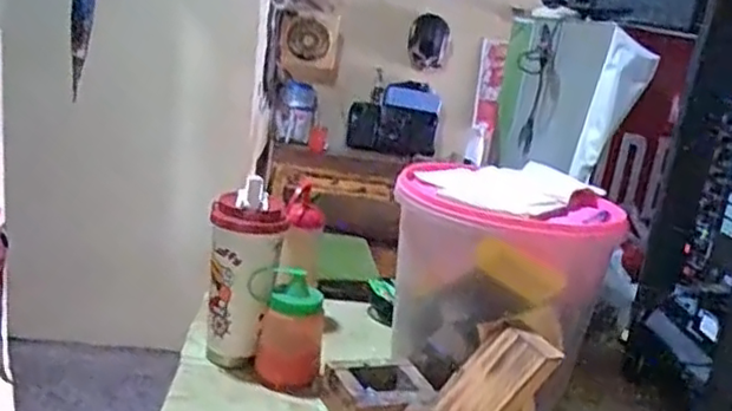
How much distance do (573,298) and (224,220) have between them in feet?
1.258

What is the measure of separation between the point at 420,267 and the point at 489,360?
0.461 ft

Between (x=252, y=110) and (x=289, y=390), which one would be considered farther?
(x=252, y=110)

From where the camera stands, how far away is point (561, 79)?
56.23 inches

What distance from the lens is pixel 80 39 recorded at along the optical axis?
2675 millimetres

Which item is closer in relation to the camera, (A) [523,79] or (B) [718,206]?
(B) [718,206]

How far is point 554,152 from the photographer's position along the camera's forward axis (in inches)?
56.67

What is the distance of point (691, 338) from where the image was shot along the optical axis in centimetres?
85.3

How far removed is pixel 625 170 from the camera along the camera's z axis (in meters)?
1.259

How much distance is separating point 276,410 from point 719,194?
544mm

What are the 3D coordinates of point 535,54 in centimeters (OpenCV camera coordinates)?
(32.1, -28.6, 141.6)

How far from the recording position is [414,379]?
2.651ft

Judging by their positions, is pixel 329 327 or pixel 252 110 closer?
pixel 329 327

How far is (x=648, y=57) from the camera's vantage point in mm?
1217

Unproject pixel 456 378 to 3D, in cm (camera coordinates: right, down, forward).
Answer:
(9.0, 17.3, 74.6)

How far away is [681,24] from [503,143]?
0.502 m

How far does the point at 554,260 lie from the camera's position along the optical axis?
0.770 metres

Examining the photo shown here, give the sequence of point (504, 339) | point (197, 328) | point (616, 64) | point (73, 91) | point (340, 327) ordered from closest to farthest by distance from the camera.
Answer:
point (504, 339) → point (197, 328) → point (340, 327) → point (616, 64) → point (73, 91)

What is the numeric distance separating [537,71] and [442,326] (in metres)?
0.783

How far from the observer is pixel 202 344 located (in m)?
0.895

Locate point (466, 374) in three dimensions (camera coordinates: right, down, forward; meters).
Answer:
(0.100, 0.168, 0.738)

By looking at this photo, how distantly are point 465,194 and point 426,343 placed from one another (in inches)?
6.65

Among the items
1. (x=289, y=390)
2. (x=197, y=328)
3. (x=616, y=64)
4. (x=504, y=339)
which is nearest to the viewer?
(x=504, y=339)
